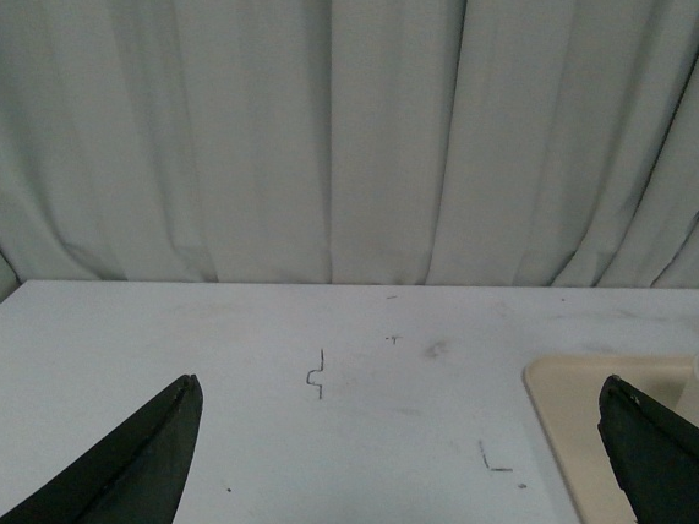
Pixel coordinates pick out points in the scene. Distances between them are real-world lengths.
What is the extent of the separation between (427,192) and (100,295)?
40.9cm

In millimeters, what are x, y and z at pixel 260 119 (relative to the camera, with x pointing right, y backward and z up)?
(-88, -483, 140)

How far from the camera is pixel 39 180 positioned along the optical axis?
529mm

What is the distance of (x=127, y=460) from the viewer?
0.072m

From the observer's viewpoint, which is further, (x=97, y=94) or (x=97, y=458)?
(x=97, y=94)

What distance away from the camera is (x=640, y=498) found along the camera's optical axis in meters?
0.087

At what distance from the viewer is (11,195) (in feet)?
1.735

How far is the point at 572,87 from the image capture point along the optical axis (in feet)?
1.566

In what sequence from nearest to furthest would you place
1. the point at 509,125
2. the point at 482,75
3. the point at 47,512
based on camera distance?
the point at 47,512 < the point at 482,75 < the point at 509,125

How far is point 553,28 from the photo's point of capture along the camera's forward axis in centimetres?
43.8

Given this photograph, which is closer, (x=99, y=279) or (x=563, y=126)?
(x=563, y=126)

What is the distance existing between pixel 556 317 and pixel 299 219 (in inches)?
12.44

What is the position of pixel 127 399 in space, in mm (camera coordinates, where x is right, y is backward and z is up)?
(-205, -445, -127)

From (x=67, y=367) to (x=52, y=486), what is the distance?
19.04 inches

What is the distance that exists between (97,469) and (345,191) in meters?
0.468

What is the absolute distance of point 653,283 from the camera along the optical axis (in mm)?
614

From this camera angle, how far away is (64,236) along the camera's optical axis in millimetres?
574

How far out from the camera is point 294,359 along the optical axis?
495mm

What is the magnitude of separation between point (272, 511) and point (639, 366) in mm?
382

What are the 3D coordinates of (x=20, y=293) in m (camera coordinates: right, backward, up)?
(-0.407, -0.595, -0.039)

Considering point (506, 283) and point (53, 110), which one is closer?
point (53, 110)

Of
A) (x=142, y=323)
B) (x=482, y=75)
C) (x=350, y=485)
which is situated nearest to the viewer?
(x=350, y=485)

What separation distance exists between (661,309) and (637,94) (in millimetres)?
260
